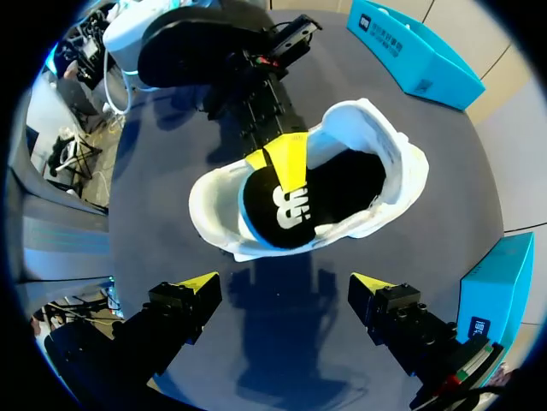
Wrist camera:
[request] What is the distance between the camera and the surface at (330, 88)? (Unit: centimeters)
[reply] 26.2 cm.
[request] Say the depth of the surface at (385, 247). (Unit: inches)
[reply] 8.5 in.
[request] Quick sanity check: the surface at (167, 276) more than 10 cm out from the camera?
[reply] Yes.
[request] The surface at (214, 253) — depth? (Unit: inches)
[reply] 8.4 in.
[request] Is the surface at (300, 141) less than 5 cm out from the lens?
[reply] No.
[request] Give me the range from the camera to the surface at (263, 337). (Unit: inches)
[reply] 7.6 in.
